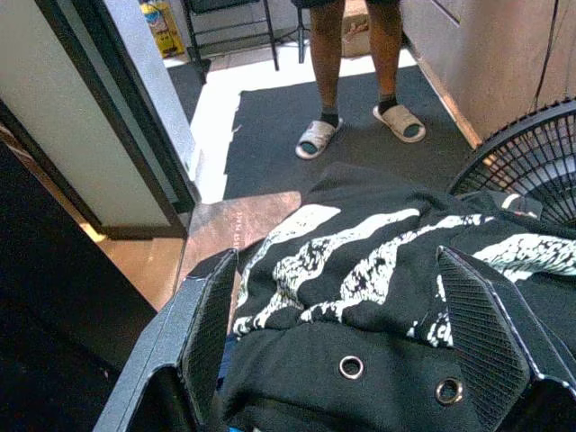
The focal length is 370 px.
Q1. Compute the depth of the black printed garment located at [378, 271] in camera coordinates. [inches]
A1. 8 in or so.

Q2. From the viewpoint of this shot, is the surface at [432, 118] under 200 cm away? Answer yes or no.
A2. yes

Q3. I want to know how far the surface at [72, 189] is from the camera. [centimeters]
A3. Somewhere near 99 cm.

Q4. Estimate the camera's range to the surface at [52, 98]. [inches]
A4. Around 32 in.

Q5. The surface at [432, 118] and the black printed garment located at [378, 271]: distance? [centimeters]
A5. Around 126 cm.

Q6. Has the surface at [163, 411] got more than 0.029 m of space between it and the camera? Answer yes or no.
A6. yes

